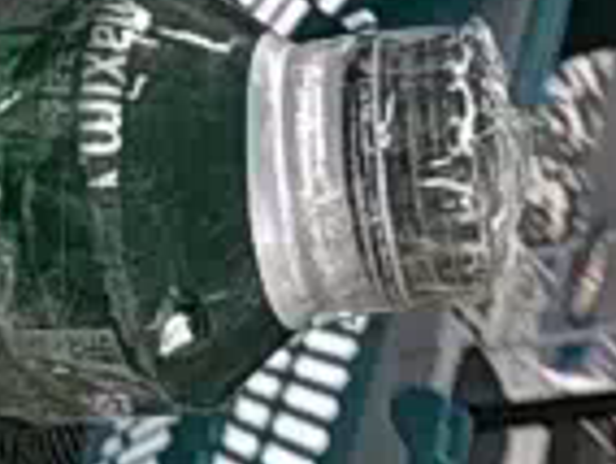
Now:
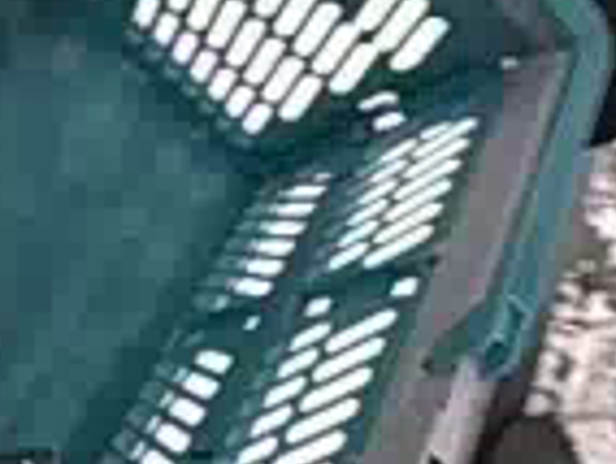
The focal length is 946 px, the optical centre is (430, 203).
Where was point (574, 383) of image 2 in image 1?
[495, 317]
